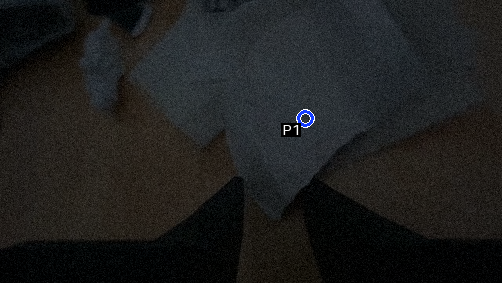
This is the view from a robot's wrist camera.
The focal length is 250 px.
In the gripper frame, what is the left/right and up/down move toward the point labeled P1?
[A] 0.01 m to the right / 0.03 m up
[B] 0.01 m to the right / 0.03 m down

A

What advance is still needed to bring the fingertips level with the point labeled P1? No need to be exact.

0.01 m.

